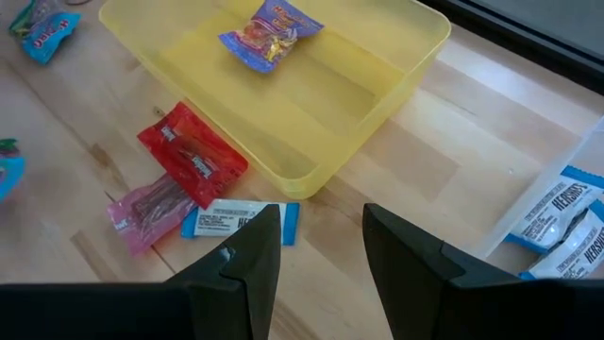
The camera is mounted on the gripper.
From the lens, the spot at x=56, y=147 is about 293 millimeters away.
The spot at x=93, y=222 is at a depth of 258 millimeters.
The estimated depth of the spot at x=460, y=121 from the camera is 273 millimeters.
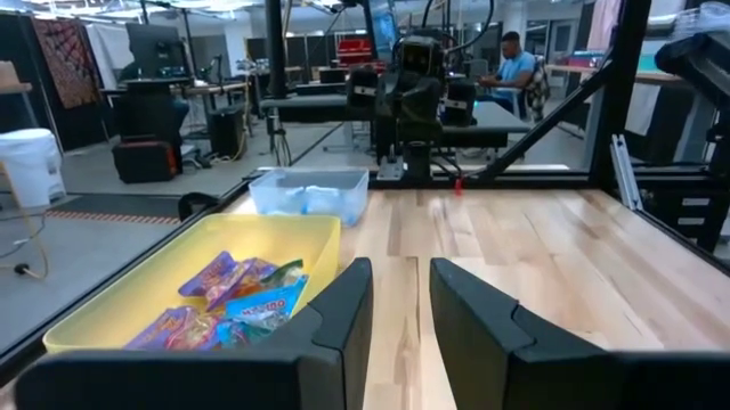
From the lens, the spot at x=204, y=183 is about 3750 millimeters away.
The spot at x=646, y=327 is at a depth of 355 millimeters.
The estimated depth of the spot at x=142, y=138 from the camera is 3948 millimeters.
